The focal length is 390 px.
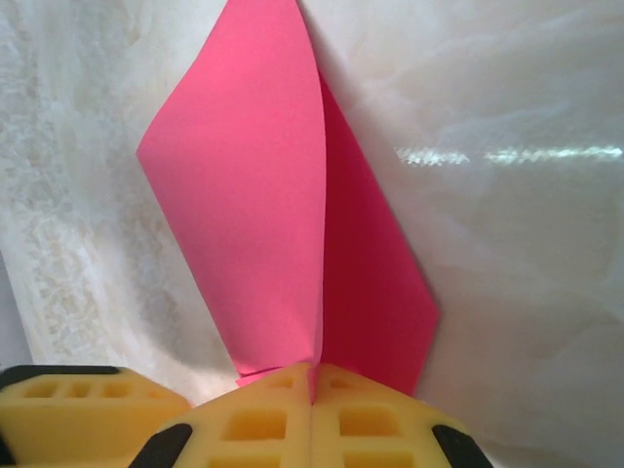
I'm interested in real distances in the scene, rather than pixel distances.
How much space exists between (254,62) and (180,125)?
0.043 meters

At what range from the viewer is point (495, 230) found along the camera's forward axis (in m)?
0.072

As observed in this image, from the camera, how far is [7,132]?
308 millimetres

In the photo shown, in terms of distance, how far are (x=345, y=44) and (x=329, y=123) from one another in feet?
0.056

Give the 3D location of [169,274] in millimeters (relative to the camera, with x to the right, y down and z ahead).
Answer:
(-63, 16, 168)

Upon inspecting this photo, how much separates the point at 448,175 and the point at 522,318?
0.031 m

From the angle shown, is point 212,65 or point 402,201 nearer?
point 402,201

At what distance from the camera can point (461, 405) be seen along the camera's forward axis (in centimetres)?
8.5

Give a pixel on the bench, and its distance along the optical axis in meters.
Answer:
[507,244], 0.071 meters

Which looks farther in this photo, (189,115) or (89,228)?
(89,228)

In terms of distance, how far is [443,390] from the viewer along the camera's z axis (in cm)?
8.8

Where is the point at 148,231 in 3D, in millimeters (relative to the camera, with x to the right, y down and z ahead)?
(-74, -3, 172)

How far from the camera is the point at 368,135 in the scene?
0.279 ft

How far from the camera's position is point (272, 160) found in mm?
105

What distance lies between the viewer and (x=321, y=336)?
0.355ft

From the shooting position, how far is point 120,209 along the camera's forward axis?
18.8 centimetres

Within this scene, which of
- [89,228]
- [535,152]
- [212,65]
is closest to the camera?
[535,152]

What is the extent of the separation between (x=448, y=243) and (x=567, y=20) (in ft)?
0.135
